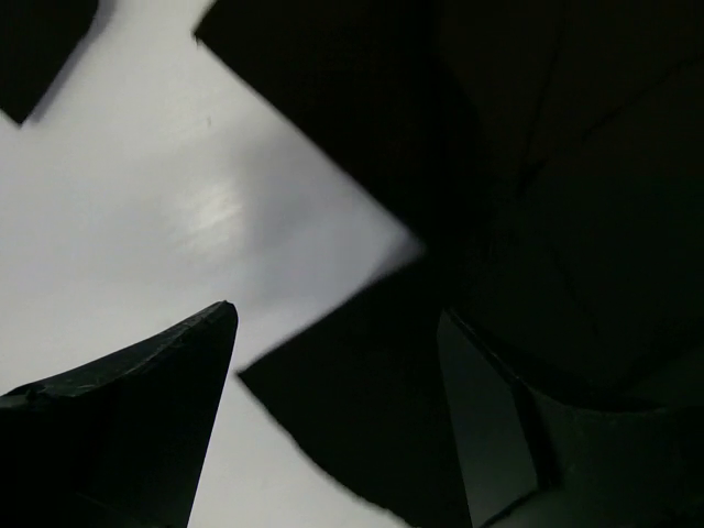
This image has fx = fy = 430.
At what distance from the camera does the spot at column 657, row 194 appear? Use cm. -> 21.4
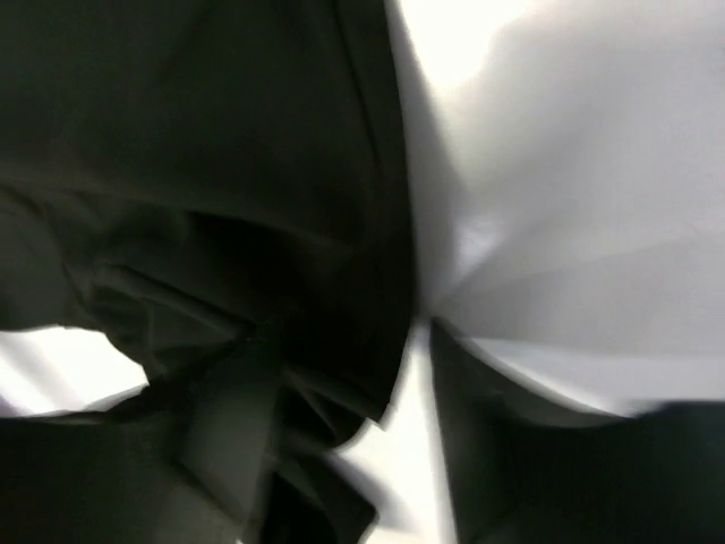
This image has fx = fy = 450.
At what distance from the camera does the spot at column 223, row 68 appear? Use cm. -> 13.0
